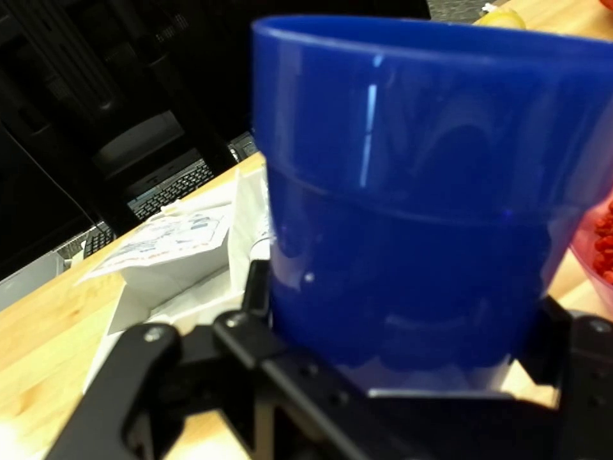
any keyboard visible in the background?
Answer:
Yes, there's a dark keyboard behind the table.
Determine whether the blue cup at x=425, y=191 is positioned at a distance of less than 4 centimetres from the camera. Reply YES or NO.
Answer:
NO
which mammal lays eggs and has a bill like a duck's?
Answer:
The platypus
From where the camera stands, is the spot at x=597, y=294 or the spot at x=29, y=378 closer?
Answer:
The spot at x=597, y=294 is nearer the lens.
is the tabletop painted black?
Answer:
No, it's a light wood-coloured surface.
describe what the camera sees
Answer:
A black gripper holds a glossy blue cup over a light wooden table, with an open white box behind it, a pink container of small red items at the right and computer gear in the background.
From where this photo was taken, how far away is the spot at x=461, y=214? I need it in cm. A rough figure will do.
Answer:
It's roughly 9 centimetres from the lens.
